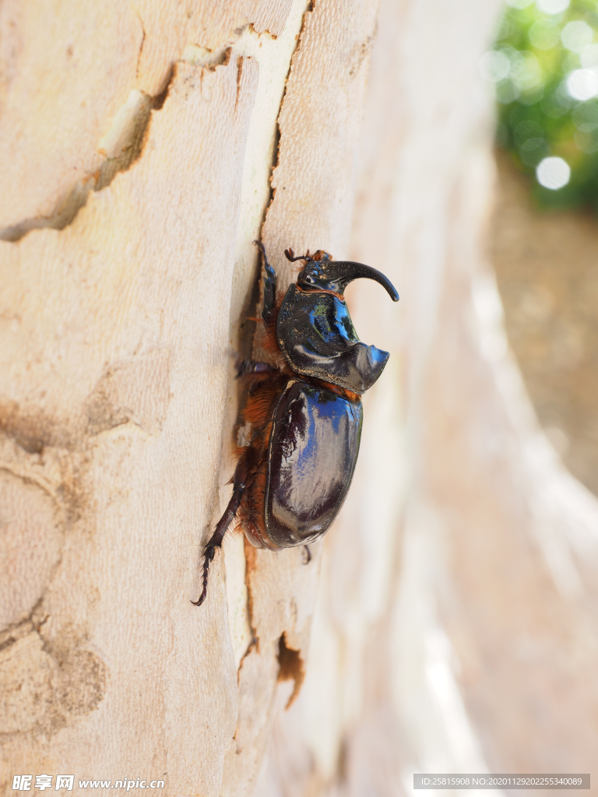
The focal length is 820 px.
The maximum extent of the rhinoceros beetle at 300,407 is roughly 1.8 inches.
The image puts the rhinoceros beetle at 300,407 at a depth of 4.0 inches.
